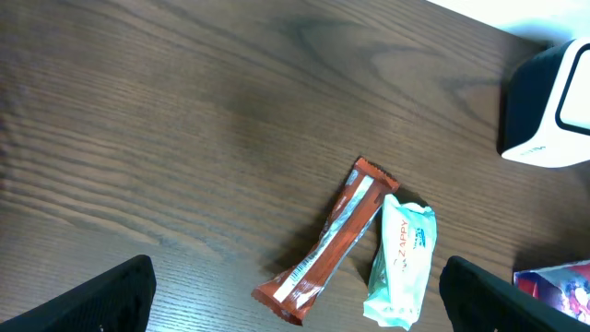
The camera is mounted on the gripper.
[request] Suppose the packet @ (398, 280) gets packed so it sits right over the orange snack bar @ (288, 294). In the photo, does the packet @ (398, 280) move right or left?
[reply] left
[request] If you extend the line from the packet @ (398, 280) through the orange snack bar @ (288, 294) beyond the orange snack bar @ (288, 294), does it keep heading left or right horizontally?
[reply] left
